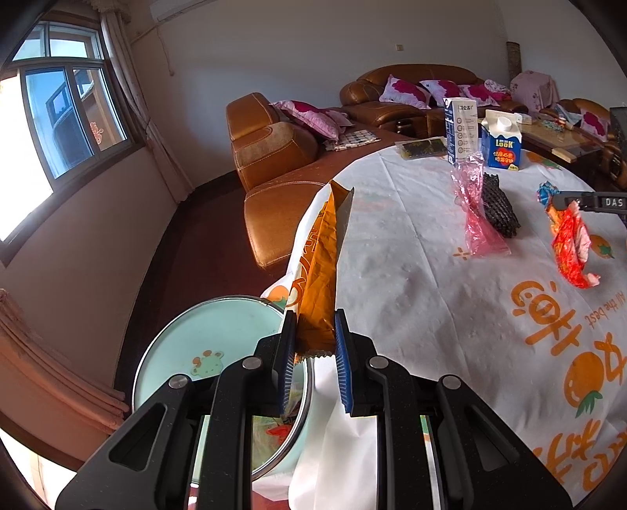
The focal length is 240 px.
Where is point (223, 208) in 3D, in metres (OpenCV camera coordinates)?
(-0.841, -0.462, 2.103)

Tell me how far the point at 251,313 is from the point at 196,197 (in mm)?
2521

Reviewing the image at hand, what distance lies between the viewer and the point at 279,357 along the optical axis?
82 mm

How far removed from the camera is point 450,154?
375mm

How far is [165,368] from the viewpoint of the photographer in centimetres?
24.9

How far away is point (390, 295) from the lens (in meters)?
0.200

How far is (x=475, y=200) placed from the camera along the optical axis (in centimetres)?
23.0

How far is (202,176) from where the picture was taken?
7.794 feet

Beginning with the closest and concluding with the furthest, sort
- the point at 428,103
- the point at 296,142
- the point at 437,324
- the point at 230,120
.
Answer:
the point at 437,324, the point at 296,142, the point at 230,120, the point at 428,103

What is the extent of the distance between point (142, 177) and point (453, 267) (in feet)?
7.355

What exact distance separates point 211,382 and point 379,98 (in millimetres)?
2559

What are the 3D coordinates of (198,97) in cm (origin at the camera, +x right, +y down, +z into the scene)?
(-119.0, -165.1, 186.9)

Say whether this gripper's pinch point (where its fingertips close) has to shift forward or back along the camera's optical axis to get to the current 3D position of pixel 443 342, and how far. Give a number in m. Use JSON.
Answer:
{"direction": "forward", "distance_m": 0.021}

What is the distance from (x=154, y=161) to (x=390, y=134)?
83.15 inches

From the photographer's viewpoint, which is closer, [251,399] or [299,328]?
[251,399]

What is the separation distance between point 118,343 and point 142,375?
112.0 centimetres

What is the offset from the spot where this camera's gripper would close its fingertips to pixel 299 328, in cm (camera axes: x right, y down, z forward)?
(-0.7, -0.1, -1.6)

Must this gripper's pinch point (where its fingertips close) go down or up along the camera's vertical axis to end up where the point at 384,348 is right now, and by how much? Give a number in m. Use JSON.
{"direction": "down", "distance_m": 0.028}

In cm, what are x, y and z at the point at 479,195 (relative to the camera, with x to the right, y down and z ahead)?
(19.2, -7.2, 22.7)

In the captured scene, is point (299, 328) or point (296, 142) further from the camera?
point (296, 142)

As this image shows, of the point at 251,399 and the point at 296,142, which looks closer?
the point at 251,399

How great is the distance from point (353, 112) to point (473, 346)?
7.692ft

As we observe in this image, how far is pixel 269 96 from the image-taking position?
6.892 ft

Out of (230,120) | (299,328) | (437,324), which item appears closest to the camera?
(299,328)

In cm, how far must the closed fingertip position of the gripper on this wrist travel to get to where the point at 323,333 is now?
1.8

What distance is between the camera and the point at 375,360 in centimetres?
7.7

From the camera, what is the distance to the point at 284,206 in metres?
0.893
